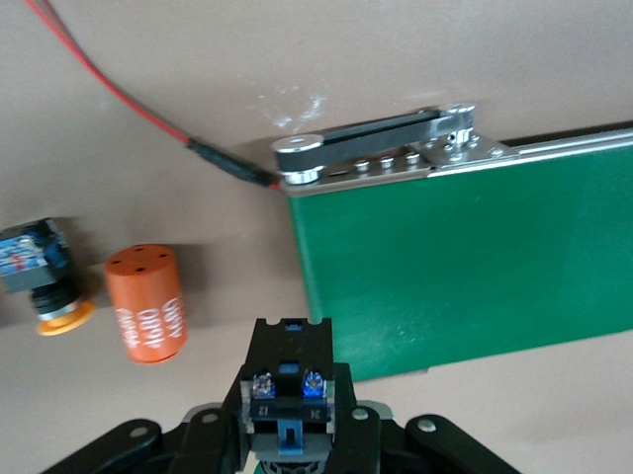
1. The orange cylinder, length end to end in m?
approximately 0.088 m
